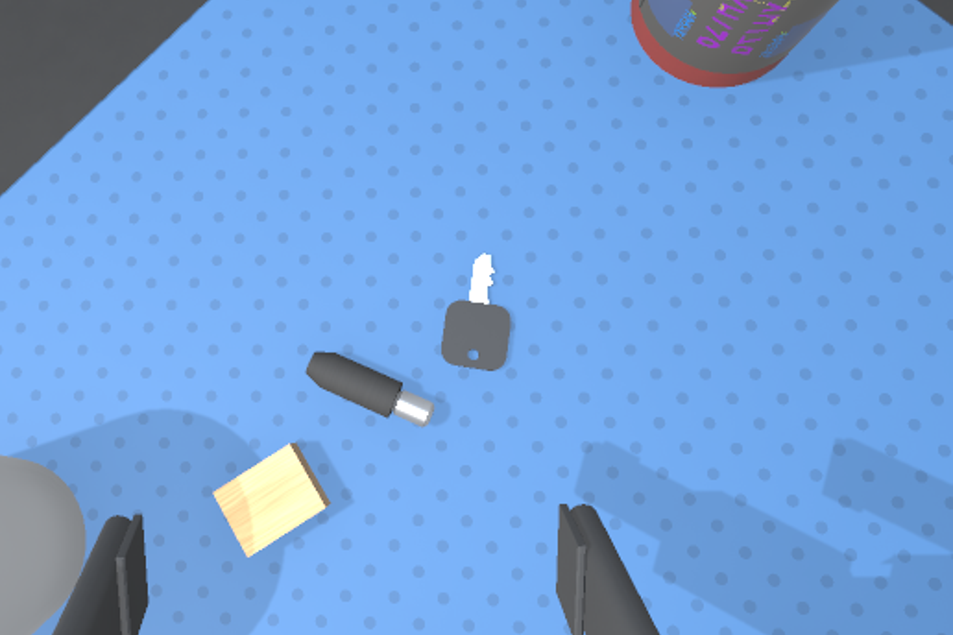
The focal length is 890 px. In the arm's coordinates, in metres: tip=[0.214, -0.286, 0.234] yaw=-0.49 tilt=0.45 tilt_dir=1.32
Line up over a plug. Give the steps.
Plug: pixel (368, 388)
Where the gripper would land: (400, 484)
Gap right in the picture ≈ -0.009 m
Gap up in the picture ≈ 0.034 m
Picture right, in the arm's axes = (cos(yaw), sin(yaw)) = (cos(-0.49), sin(-0.49)) = (0.882, -0.471)
Picture up, in the arm's axes = (-sin(yaw), cos(yaw)) = (0.471, 0.882)
Move = gap right × picture right + gap up × picture up = -0.009 × (0.882, -0.471) + 0.034 × (0.471, 0.882) = (0.008, 0.034) m
Target = tip + move = (0.214, -0.286) + (0.008, 0.034) = (0.222, -0.252) m
Length of the move = √(0.008² + 0.034²) = 0.035 m
Lined up before the move (within 0.02 m)? 0.035 ≥ 0.02, so no
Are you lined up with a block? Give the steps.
Block: pixel (272, 499)
Where the gripper would land: (400, 484)
Gap right in the picture ≈ -0.045 m
Gap up in the picture ≈ -0.003 m
Picture right, in the arm's axes = (cos(yaw), sin(yaw)) = (cos(-0.49), sin(-0.49)) = (0.882, -0.471)
Picture up, in the arm's axes = (-sin(yaw), cos(yaw)) = (0.471, 0.882)
Move = gap right × picture right + gap up × picture up = -0.045 × (0.882, -0.471) + (-0.003) × (0.471, 0.882) = (-0.041, 0.019) m
Target = tip + move = (0.214, -0.286) + (-0.041, 0.019) = (0.173, -0.267) m
Length of the move = √((-0.041)² + 0.019²) = 0.045 m
Lined up (within 0.02 m)? 0.045 ≥ 0.02, so no
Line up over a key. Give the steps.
Key: pixel (477, 325)
Where the gripper would land: (400, 484)
Gap right in the picture ≈ 0.030 m
Gap up in the picture ≈ 0.056 m
Picture right, in the arm's axes = (cos(yaw), sin(yaw)) = (cos(-0.49), sin(-0.49)) = (0.882, -0.471)
Picture up, in the arm's axes = (-sin(yaw), cos(yaw)) = (0.471, 0.882)
Move = gap right × picture right + gap up × picture up = 0.030 × (0.882, -0.471) + 0.056 × (0.471, 0.882) = (0.053, 0.035) m
Target = tip + move = (0.214, -0.286) + (0.053, 0.035) = (0.267, -0.251) m
Length of the move = √(0.053² + 0.035²) = 0.064 m
Lined up before the move (within 0.02 m)? 0.064 ≥ 0.02, so no
